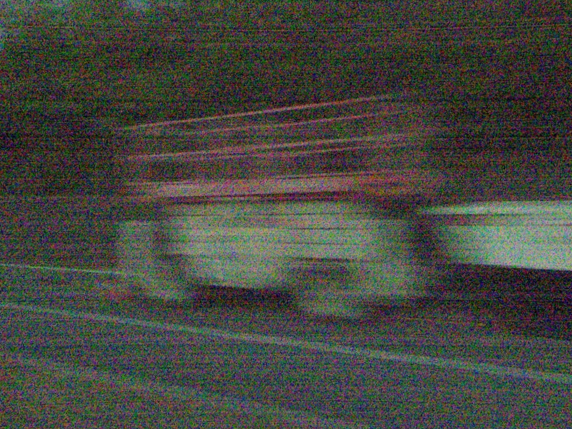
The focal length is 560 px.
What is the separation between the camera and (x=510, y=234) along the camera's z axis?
275 inches

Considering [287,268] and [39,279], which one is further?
[39,279]

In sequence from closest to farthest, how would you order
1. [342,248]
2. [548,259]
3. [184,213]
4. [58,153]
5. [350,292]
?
[548,259] < [350,292] < [342,248] < [184,213] < [58,153]

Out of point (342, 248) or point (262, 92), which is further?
point (262, 92)

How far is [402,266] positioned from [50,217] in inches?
404

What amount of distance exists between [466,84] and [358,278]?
226 inches

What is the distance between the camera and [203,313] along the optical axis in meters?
8.50

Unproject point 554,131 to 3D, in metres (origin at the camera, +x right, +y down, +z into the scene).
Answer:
(5.90, -1.76, 12.48)

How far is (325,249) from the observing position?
27.3 feet

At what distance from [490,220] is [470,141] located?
450 centimetres

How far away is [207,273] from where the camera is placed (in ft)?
28.8

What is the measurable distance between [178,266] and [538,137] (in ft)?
23.4

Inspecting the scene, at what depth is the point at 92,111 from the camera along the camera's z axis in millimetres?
21467

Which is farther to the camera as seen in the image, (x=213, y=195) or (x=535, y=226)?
(x=213, y=195)

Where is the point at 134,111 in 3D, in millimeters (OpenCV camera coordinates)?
(-4972, -3244, 18065)

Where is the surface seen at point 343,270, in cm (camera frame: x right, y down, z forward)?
(78, 73, 759)

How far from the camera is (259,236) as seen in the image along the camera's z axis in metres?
8.24

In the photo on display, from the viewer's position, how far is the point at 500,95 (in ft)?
38.3

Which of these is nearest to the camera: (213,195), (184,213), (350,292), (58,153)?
(350,292)

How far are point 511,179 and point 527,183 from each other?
0.25 meters

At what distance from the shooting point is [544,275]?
6.82m

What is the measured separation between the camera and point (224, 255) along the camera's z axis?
864cm

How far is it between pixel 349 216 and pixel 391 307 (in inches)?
65.5
